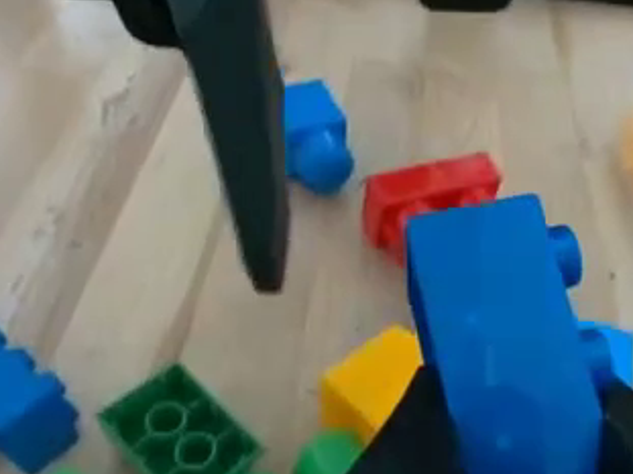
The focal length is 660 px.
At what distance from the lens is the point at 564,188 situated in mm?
346

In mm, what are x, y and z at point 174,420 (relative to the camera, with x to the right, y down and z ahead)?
(-47, 62, 233)

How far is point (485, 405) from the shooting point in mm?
82

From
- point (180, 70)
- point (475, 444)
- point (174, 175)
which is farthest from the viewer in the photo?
point (180, 70)

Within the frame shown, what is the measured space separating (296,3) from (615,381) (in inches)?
17.17

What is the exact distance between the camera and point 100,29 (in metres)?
0.446

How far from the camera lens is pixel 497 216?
0.091 metres

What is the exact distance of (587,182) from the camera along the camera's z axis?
0.350 m

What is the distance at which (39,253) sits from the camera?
313 mm

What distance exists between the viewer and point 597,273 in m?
0.302

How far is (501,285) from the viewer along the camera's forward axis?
8.8 centimetres

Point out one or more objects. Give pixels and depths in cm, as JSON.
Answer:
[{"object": "blue brick", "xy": [497, 373], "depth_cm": 8.3}, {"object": "red brick", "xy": [432, 190], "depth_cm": 29.8}, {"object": "green brick", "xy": [174, 422], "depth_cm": 23.3}, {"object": "yellow brick", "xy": [371, 381], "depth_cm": 22.4}]

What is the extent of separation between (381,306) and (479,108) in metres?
0.168

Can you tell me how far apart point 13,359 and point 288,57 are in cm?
25.9

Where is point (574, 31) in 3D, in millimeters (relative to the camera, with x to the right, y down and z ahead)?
(190, -153, 470)

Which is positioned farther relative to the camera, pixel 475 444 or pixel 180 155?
pixel 180 155

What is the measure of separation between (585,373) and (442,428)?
21mm

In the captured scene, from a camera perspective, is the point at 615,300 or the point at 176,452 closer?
the point at 176,452
